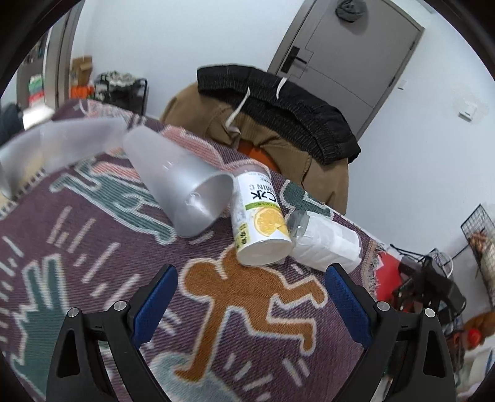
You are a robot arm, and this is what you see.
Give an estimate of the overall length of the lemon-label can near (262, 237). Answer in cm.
about 12.7 centimeters
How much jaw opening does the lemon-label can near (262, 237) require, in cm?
about 5.7 centimeters
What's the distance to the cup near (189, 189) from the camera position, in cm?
about 16.5 centimeters
